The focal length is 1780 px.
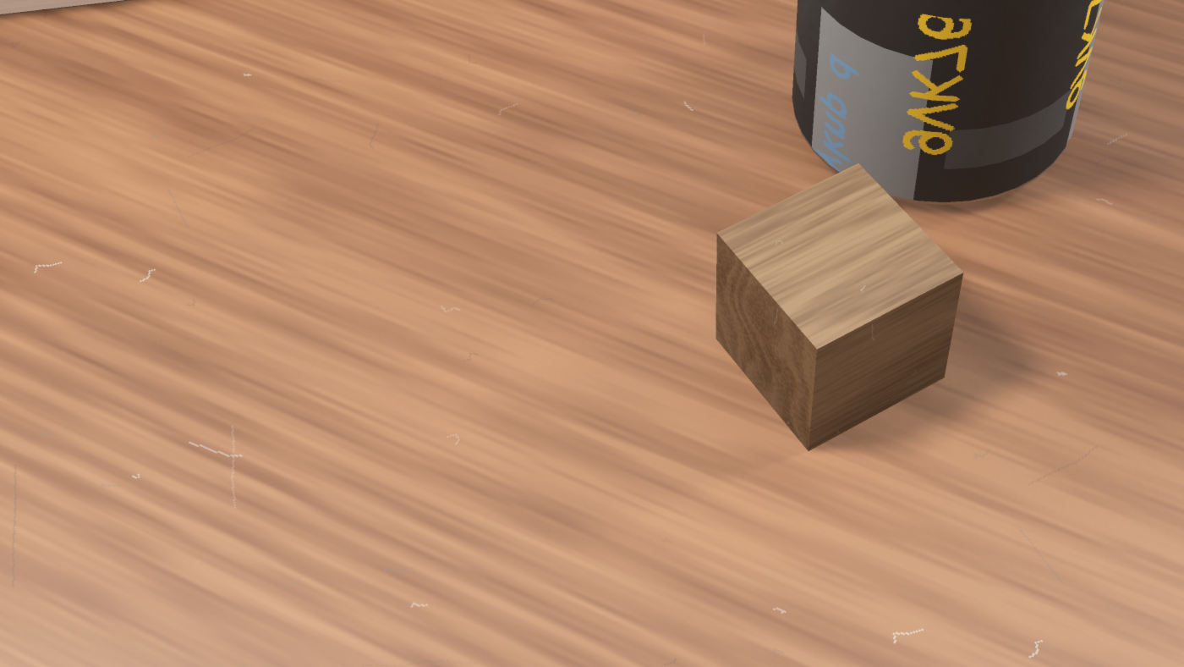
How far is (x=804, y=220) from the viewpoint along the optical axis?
0.401 m

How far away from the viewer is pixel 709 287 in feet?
1.447

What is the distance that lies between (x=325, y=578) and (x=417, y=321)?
0.074m

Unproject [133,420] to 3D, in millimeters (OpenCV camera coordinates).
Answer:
(-110, 21, 425)

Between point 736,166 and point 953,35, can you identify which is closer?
point 953,35

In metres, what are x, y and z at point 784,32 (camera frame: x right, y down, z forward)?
(0.054, -0.084, 0.495)

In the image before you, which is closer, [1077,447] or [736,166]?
[1077,447]

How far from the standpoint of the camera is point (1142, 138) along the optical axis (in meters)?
0.464

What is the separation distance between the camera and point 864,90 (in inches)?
16.85

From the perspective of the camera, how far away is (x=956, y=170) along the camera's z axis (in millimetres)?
438

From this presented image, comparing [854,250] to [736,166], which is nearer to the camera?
[854,250]

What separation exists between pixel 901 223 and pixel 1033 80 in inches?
2.08

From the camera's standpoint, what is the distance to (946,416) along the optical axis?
414 mm

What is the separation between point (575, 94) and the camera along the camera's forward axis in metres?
0.484

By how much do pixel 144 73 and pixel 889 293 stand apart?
22.9 centimetres

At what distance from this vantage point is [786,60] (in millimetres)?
489

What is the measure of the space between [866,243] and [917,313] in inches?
0.76

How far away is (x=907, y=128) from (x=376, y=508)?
6.13 inches

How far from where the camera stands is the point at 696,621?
384 millimetres

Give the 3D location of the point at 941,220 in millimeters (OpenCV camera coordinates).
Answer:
(89, -29, 451)

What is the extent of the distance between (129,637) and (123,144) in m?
0.152
